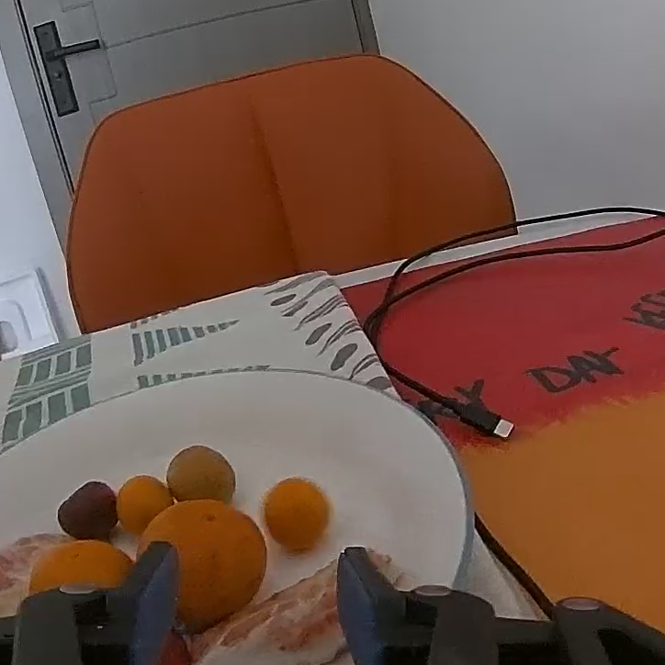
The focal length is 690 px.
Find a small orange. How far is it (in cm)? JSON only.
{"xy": [298, 512], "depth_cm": 22.6}
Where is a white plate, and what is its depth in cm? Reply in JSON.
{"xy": [384, 467], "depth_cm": 23.3}
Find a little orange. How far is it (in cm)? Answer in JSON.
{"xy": [88, 561], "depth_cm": 21.0}
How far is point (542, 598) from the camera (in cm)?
19.1
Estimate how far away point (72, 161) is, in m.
1.56
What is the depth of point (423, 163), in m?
0.70
